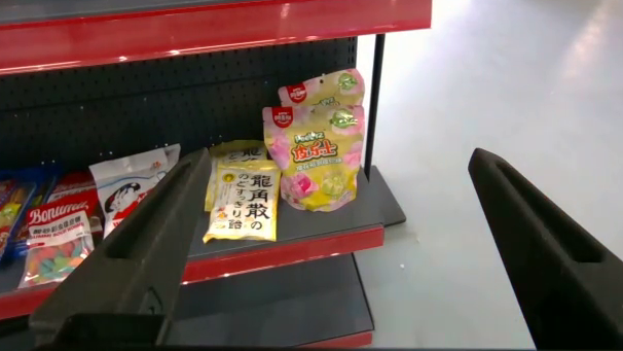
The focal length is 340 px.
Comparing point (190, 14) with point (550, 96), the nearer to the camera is point (190, 14).
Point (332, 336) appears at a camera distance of eighty-nine centimetres.
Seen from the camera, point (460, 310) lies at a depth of one hundred two centimetres.
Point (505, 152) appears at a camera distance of one hundred forty-seven centimetres.
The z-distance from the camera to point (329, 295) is ninety-six centimetres.
